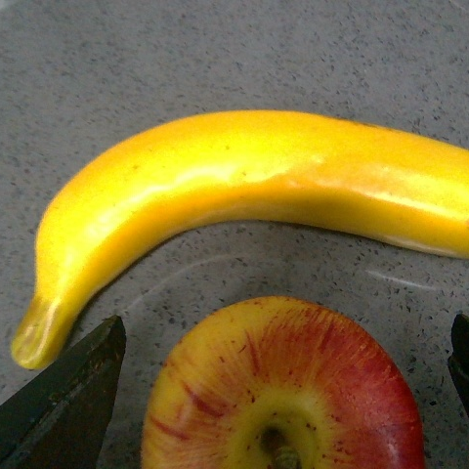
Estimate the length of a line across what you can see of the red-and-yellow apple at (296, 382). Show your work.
Physical span ≈ 5.5 cm
Opposite edges: (155, 382), (405, 382)
Span in pixels = 405 - 155 = 250 px
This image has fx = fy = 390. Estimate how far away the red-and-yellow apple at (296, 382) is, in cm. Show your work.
Depth = focal length × physical span / span in pixels = 390 × 5.5 / 250 = 8.6 cm
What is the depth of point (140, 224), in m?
0.14
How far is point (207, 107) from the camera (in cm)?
19.7
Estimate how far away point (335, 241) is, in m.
0.16
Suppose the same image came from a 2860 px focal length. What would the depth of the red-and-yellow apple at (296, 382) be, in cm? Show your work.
Depth = focal length × physical span / span in pixels = 2860 × 5.5 / 250 = 62.9 cm
